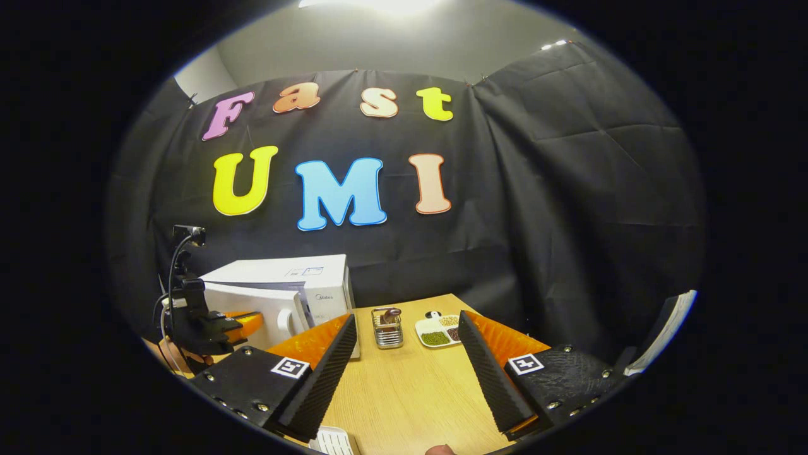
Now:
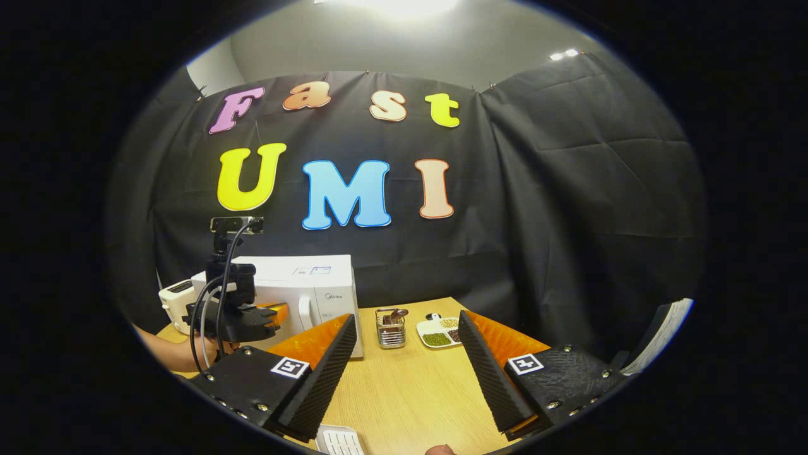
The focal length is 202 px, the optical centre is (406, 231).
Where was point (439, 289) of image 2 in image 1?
[439, 286]
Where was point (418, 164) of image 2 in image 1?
[412, 160]
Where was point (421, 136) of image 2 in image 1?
[414, 131]
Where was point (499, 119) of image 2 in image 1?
[493, 111]
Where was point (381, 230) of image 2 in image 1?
[377, 228]
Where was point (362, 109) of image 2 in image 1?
[353, 107]
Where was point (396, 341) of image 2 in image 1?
[394, 341]
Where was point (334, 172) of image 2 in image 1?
[327, 171]
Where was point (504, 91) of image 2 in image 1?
[497, 83]
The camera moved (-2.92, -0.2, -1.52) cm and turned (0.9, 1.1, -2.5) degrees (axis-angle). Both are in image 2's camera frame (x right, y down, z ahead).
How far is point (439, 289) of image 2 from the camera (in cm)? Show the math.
Match in image 1: (439, 286)
Lens distortion: too large to triangulate
Estimated depth: about 84.4 cm
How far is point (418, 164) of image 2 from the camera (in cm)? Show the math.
Match in image 1: (412, 160)
Lens distortion: too large to triangulate
Estimated depth: about 84.6 cm
